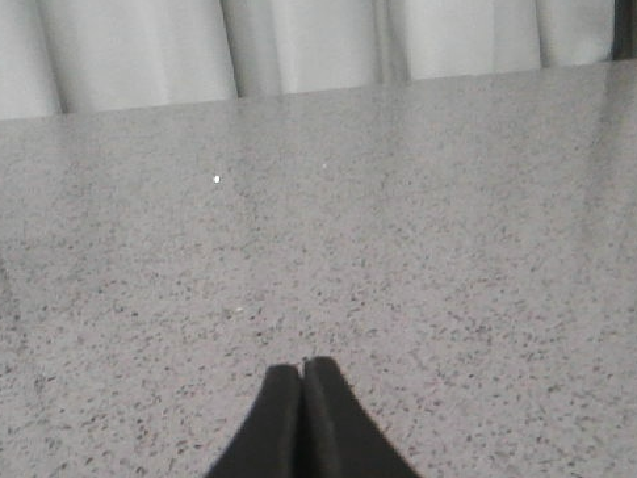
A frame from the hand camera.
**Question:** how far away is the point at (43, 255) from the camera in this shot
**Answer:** Approx. 34.7cm.

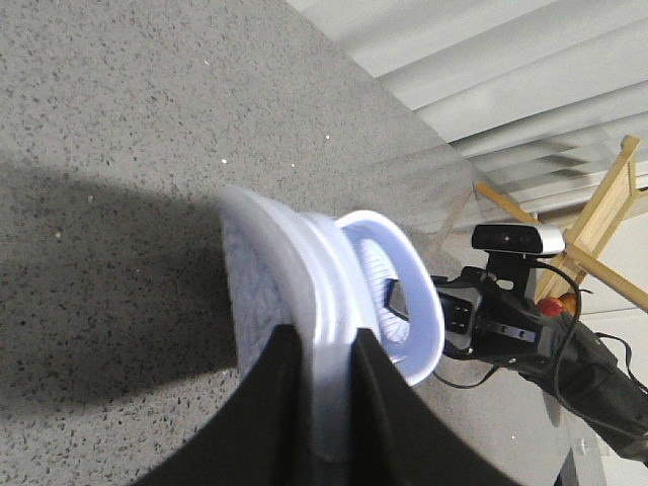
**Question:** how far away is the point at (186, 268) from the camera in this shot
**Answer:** Approx. 28.4cm.

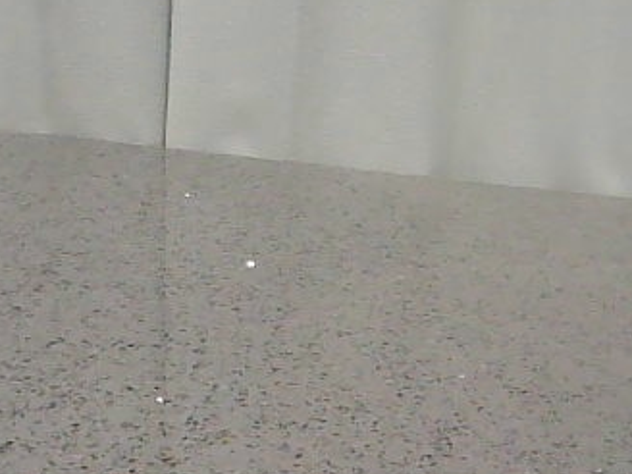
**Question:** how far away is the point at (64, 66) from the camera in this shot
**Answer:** Approx. 61.2cm.

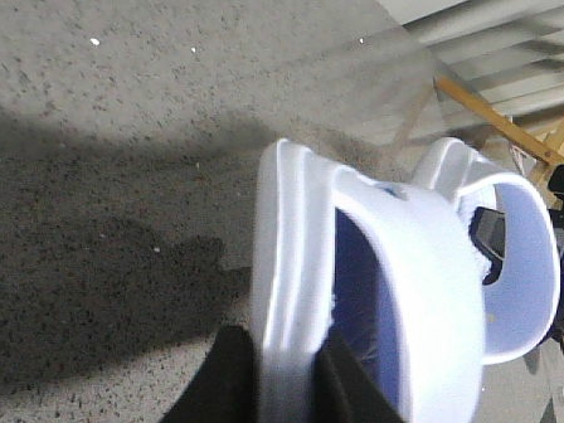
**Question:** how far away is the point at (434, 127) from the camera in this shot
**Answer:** Approx. 87.9cm.

